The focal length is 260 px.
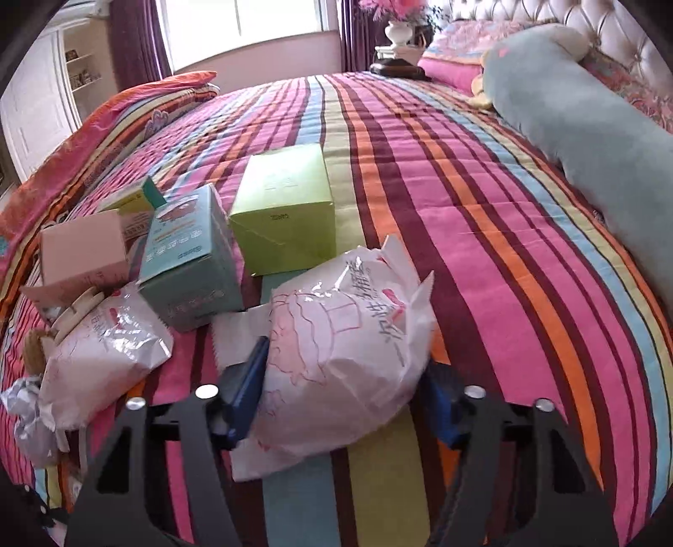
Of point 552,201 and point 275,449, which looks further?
point 552,201

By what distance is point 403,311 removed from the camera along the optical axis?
9.8 cm

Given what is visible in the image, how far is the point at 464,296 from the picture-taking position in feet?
0.45

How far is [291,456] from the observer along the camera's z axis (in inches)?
3.49

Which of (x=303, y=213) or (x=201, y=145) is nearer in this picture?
(x=303, y=213)

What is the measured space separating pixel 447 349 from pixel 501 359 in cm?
3.2

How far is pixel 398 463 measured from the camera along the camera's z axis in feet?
0.28

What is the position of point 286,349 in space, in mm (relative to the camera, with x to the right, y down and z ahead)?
(-20, 27, 91)

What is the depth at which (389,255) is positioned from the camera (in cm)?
11.8

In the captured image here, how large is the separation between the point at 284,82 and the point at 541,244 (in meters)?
1.11

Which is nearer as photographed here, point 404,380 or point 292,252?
point 404,380

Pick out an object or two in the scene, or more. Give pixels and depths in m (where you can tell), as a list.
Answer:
- green box (286, 205): 0.127 m
- long pale-blue plush pillow (589, 126)
- pink box (83, 252)
- teal box (189, 260): 0.108 m

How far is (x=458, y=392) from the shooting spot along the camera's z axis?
2.91 inches

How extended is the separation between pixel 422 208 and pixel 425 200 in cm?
1.3

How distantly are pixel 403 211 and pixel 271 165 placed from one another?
0.339ft

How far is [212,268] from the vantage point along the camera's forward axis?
11.5 centimetres

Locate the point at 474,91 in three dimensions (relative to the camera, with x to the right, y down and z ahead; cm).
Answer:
(35.7, -49.7, 49.2)

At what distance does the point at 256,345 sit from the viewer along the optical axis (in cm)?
10.2
